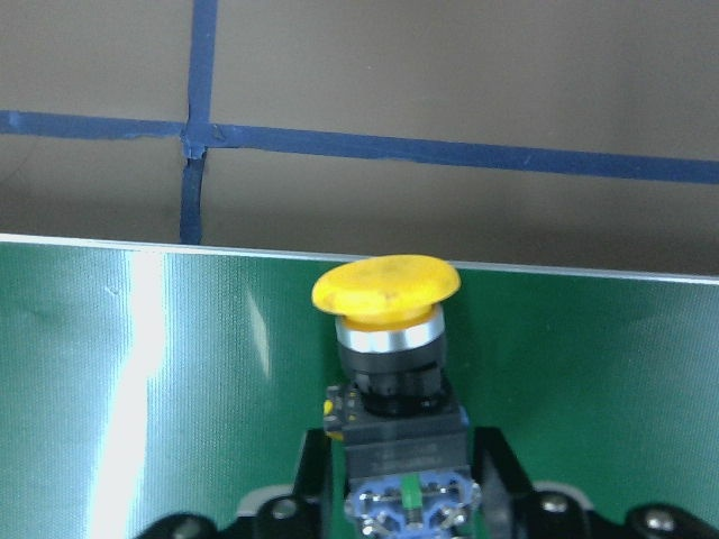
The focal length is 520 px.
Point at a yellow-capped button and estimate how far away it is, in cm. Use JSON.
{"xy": [380, 292], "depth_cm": 12.6}
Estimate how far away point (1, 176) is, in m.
0.226
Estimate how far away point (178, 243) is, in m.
0.230
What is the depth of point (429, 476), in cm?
12.6
